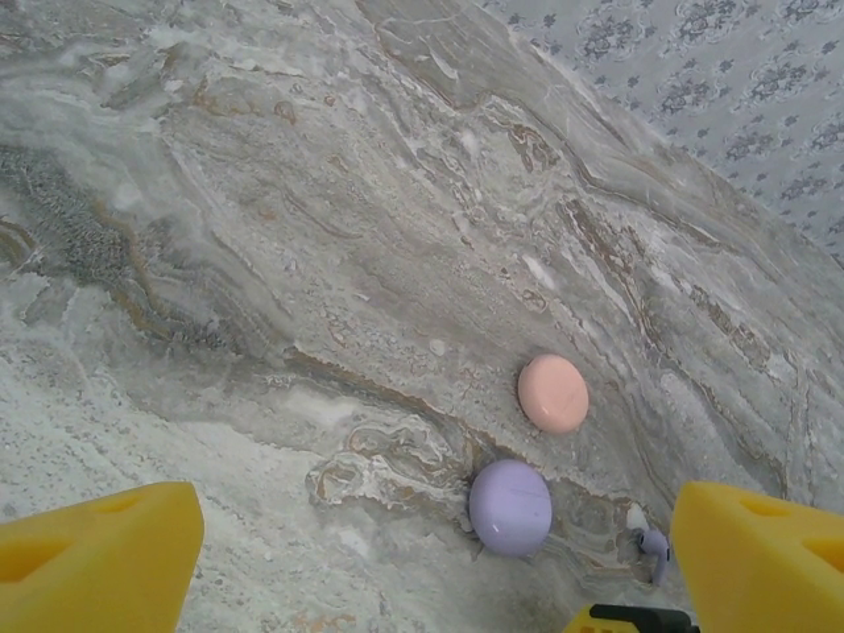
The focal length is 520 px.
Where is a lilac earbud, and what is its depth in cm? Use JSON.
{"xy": [652, 541], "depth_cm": 32.9}
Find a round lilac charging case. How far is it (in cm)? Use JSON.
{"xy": [508, 497], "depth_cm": 27.1}
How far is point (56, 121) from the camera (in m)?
0.24
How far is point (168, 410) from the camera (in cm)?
22.1
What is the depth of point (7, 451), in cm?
18.9
